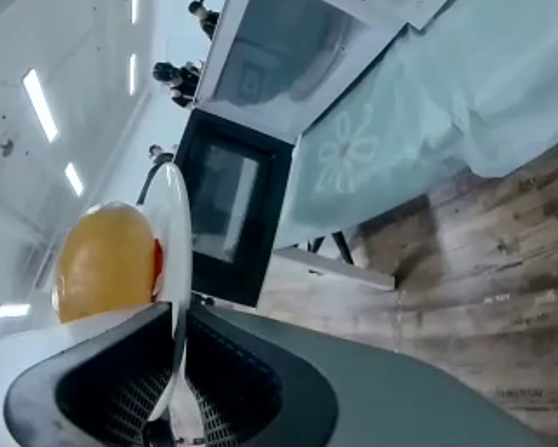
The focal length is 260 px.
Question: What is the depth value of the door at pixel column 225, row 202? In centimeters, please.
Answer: ~51.2 cm

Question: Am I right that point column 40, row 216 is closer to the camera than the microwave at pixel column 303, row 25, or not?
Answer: Nope

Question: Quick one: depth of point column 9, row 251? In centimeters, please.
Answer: ~274.5 cm

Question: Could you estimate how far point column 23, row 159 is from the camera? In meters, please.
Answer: ~2.465 m

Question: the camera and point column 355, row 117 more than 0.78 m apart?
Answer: Nope

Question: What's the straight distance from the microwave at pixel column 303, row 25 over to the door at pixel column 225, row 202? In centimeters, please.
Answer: ~34.4 cm

